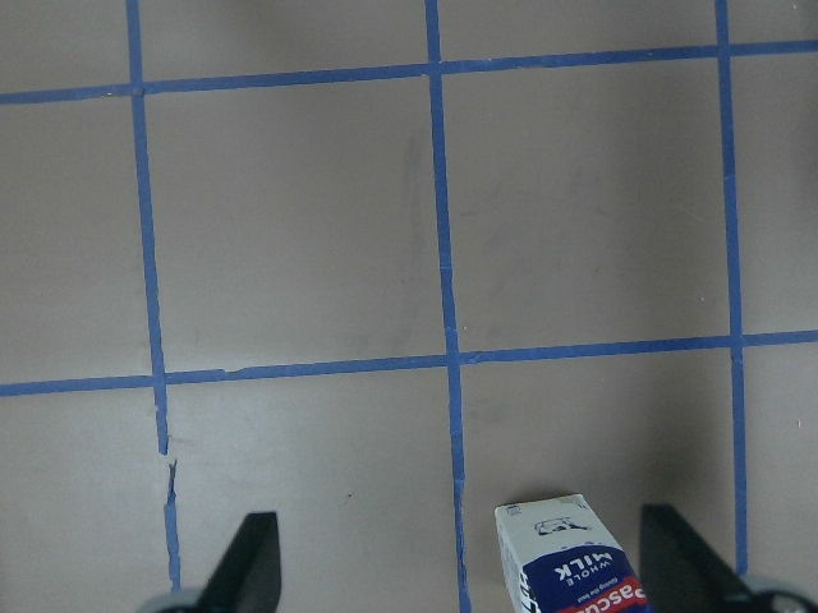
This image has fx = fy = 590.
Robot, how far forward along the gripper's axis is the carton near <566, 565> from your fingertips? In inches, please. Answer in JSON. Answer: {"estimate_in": 8.1}
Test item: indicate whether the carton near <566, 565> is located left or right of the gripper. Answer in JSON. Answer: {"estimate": "right"}
